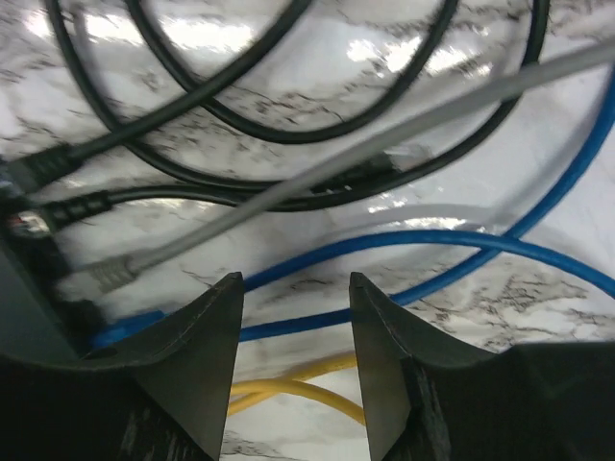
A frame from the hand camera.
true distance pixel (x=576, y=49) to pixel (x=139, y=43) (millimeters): 156
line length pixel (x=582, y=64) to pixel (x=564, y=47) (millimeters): 10
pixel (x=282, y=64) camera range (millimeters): 136
